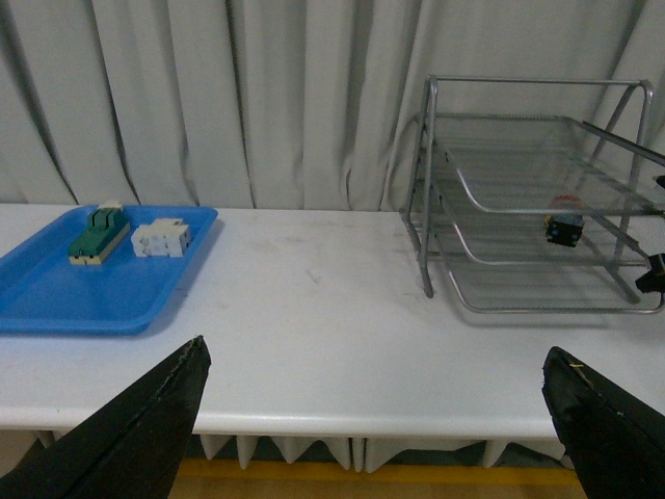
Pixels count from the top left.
Find the distance between the spot at <516, 21> and the camera. (in inches)
about 22.9 in

Straight-line distance, the white terminal block near <162, 237> to the spot at <299, 418> (inches)?
about 14.4 in

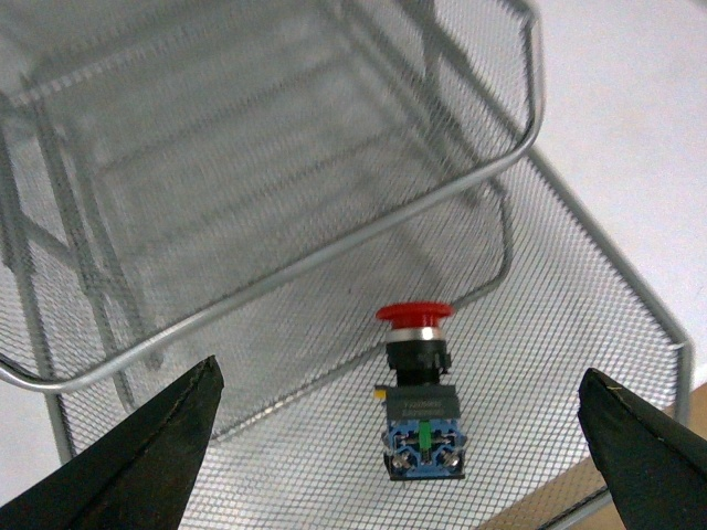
Find the distance between the button near <420, 411> and the camera. (in inches)
about 7.7 in

Straight-line distance, the button near <420, 411> to the spot at <337, 128> (inches)?
about 10.0 in

